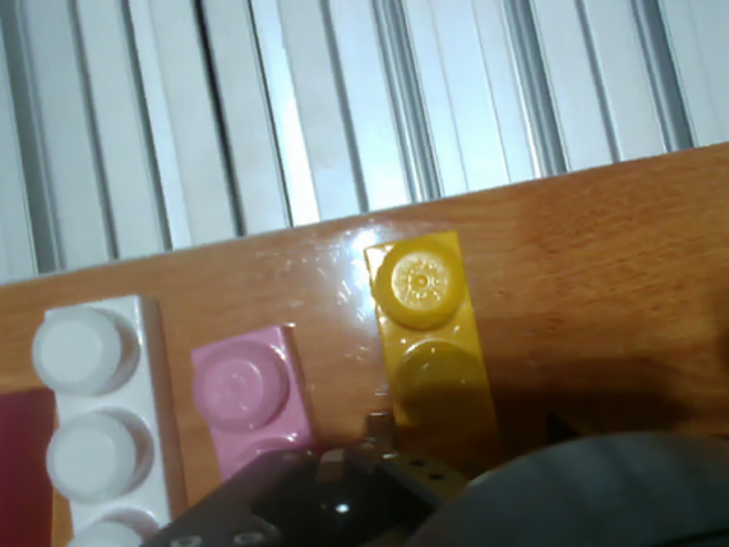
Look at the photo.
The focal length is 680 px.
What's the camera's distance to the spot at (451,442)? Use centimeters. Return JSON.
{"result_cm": 21.0}
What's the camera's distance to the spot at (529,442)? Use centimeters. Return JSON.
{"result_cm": 23.3}
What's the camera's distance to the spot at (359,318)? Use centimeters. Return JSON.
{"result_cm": 23.9}
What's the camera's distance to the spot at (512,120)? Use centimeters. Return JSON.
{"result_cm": 24.5}
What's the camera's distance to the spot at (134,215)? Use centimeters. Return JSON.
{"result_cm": 24.7}
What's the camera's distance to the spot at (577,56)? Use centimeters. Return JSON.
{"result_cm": 24.6}
